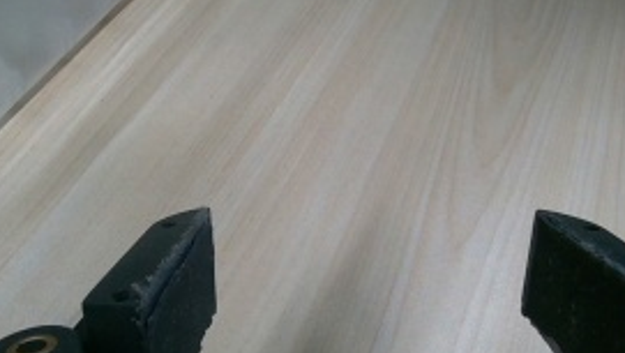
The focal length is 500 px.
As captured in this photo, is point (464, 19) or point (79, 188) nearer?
point (79, 188)

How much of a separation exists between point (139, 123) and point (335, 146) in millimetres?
68

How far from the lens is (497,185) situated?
0.19m

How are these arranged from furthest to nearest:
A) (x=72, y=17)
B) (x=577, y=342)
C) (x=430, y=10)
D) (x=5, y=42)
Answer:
(x=430, y=10) > (x=72, y=17) > (x=5, y=42) > (x=577, y=342)

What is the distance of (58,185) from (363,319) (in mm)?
102

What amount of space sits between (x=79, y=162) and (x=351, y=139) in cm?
9.2

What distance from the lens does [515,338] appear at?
0.15 m

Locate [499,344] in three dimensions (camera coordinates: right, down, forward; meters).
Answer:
(0.059, 0.053, 0.153)

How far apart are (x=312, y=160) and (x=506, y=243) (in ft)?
0.24

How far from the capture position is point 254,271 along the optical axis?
0.15 m

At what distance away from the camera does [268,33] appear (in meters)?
0.21

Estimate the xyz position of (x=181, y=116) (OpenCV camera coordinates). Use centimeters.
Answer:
(-4.6, -2.1, 17.8)

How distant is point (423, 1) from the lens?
0.777ft

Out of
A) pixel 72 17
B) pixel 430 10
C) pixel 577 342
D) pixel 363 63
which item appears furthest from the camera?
pixel 430 10

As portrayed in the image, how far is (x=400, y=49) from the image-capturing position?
21.7 centimetres

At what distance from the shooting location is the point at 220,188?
0.17 meters

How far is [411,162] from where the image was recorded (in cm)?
18.6

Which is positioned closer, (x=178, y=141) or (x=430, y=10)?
(x=178, y=141)

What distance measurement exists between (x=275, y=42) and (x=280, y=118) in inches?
1.50

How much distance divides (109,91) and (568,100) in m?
0.19

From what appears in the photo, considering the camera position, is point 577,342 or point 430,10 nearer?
point 577,342

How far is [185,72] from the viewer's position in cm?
18.9

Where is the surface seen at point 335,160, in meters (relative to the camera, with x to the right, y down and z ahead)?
(0.008, -0.006, 0.180)
